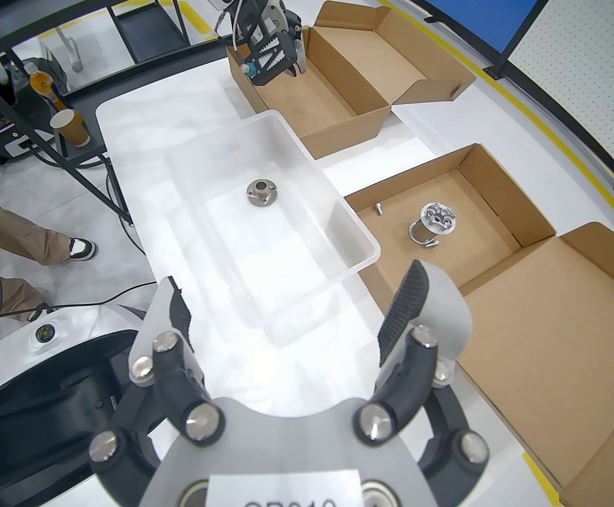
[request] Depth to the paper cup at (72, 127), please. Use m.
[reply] 0.620 meters.
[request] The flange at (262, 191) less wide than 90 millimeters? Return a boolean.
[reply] True
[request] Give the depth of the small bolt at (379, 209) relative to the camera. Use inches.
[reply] 16.5 inches.
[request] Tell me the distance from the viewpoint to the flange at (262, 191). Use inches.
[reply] 15.9 inches.
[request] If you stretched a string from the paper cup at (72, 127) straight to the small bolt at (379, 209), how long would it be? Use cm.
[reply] 88.6 centimeters.
